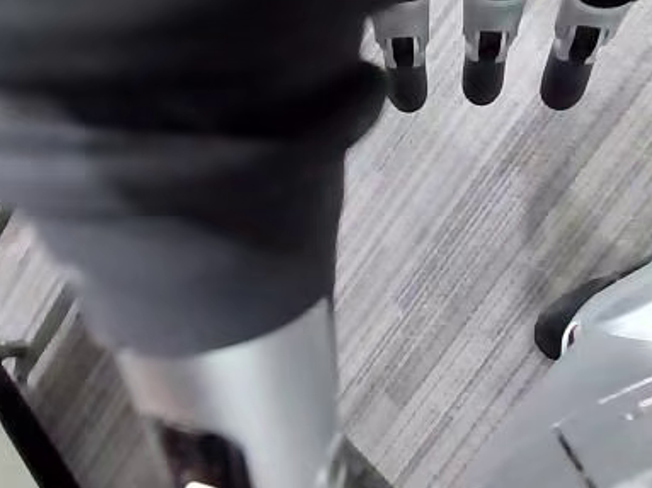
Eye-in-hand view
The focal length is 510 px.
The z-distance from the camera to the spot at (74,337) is 90.7 cm.
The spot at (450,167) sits 62.6 cm from the camera.
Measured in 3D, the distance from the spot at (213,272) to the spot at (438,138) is 60.1 cm.
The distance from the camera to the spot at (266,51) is 5.4 cm.
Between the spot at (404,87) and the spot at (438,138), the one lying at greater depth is the spot at (438,138).
